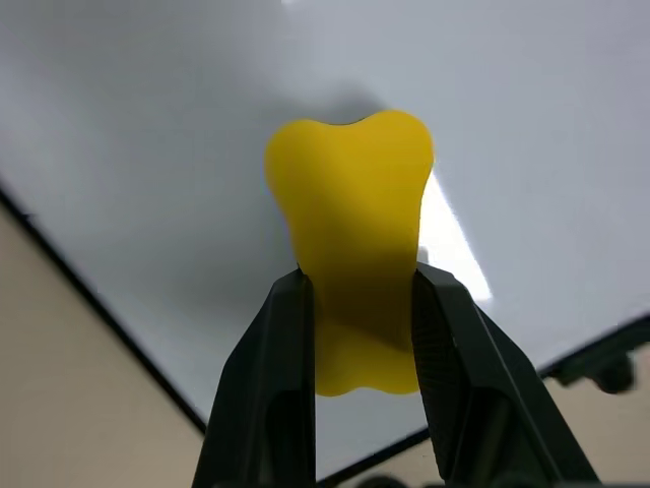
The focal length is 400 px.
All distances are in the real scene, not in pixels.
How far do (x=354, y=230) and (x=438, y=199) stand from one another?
0.034 meters

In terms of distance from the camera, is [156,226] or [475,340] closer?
[475,340]

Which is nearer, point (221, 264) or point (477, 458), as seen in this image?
point (477, 458)

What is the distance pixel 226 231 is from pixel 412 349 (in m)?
0.055

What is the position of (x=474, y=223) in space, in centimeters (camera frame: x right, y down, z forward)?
(4.4, -0.6, 11.2)

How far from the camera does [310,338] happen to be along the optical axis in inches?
2.90

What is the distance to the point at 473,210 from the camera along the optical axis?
0.364 ft

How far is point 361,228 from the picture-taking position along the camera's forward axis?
8.7cm

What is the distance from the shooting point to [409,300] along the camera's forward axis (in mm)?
91

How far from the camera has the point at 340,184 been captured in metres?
0.085

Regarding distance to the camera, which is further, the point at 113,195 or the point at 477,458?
the point at 113,195

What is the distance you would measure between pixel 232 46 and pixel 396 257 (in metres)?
0.062

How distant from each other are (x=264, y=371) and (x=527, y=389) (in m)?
0.042

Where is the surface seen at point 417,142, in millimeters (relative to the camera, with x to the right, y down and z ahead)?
(21, -22, 86)

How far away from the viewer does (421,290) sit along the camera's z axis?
84 mm

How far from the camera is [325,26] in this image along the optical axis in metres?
0.093

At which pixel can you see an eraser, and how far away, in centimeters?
(350, 215), 8.6 centimeters

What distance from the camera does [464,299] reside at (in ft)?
0.247
